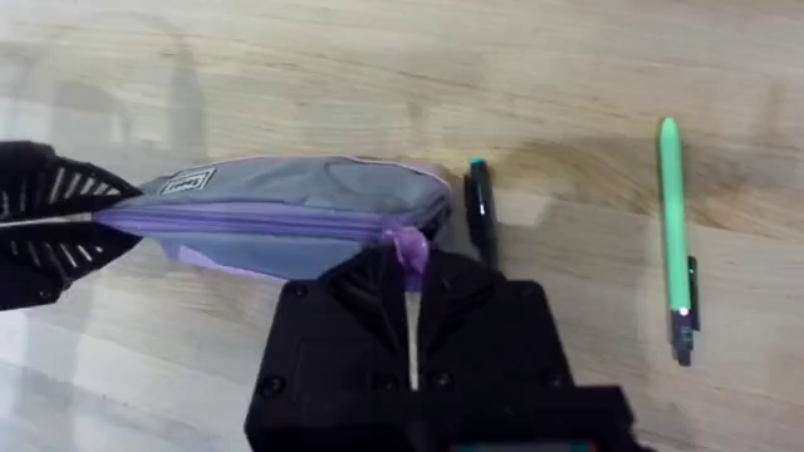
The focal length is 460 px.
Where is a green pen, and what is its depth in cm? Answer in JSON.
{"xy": [680, 263], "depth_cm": 26.9}
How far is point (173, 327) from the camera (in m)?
0.364
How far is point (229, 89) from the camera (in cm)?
34.6
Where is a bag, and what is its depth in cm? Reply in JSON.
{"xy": [271, 217], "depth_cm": 22.9}
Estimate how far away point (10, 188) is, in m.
0.237
